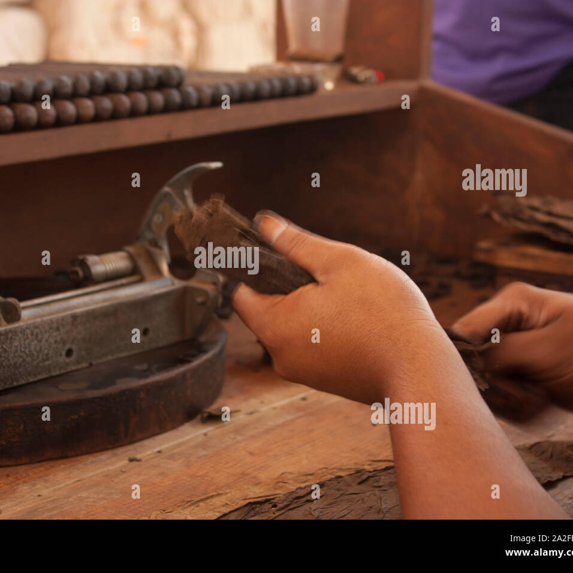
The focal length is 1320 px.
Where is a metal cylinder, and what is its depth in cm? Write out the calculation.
Location: (102, 267)
Endpoints: (70, 271), (133, 262)
Apparent span = sqrt((133 - 70)^2 + (271 - 262)^2) = 64 px
Real span: about 5.3 cm
Depth = focal length * real span / apparent span = 1320 * 5.3 / 64 = 109.3 cm
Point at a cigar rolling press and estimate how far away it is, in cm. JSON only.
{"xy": [76, 313], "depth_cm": 100.4}
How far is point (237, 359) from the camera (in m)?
1.197
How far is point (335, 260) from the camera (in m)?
0.858
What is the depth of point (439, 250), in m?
1.514
